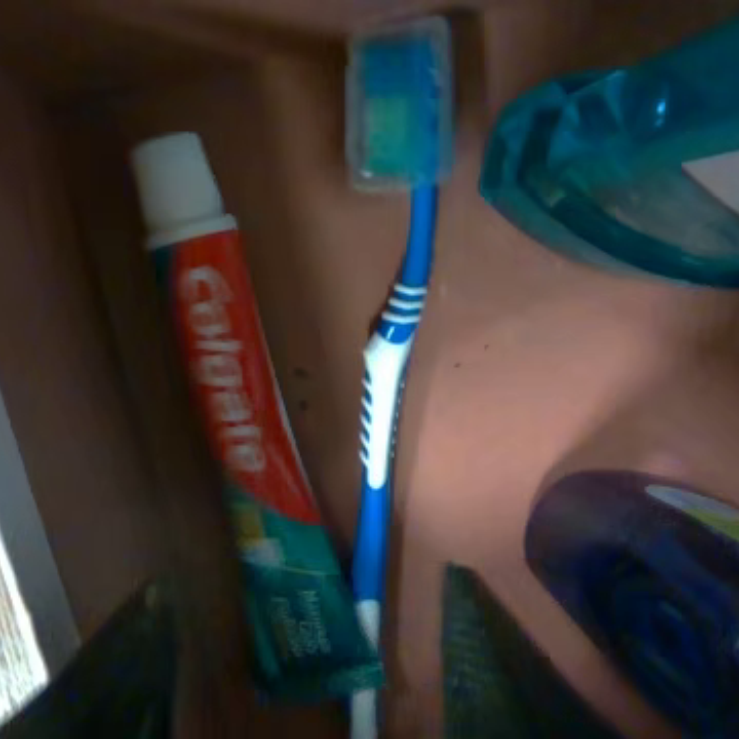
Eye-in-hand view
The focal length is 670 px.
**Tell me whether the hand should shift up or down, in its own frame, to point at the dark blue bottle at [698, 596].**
Go down.

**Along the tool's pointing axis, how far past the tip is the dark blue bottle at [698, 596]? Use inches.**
The dark blue bottle at [698, 596]: 1.1 in.

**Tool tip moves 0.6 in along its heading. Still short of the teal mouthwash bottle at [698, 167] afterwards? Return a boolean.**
true

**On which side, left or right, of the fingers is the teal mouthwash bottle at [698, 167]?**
Right, I think.

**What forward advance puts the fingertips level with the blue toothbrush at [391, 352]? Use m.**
Still 0.084 m.

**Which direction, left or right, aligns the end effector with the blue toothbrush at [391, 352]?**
Right, I think.

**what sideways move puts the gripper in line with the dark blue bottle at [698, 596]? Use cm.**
That's 8.1 cm to the right.

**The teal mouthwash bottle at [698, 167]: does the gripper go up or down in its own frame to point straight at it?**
Move the gripper up.

